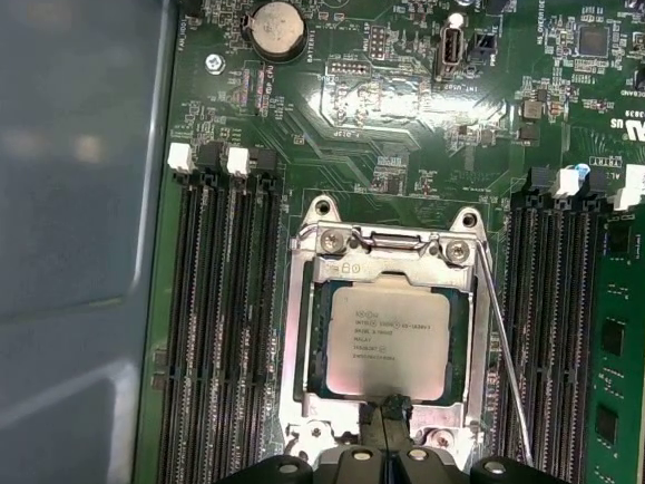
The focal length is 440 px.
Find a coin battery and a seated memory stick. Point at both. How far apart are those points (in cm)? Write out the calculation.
Coin battery: pixel (275, 28), depth ≈ 16.6 cm
Seated memory stick: pixel (623, 337), depth ≈ 14.7 cm
Gap in the image plane ≈ 16.5 cm
Depth gap = 16.6 − 14.7 = 1.9 cm
Distance = √(gap in the image plane² + depth gap²) = √(16.5² + 1.9²) = 16.6 cm
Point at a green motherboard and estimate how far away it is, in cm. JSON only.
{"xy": [368, 90], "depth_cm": 17.2}
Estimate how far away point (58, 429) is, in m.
0.128
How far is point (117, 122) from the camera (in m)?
0.142
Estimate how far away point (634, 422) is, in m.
0.138
